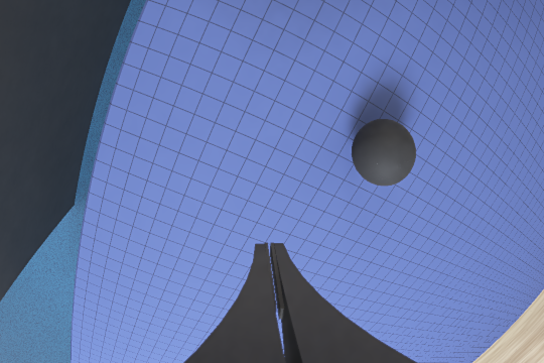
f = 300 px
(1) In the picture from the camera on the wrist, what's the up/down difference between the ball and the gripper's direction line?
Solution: Looks like 1.6 cm up.
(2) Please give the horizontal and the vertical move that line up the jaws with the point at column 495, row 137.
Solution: 19.7 cm right and 2.1 cm up in the tool frame.
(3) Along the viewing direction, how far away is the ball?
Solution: 14.6 cm.
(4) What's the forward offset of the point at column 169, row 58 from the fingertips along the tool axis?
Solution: About 9.0 cm.
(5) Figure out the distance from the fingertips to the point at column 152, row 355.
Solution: About 26.6 cm.
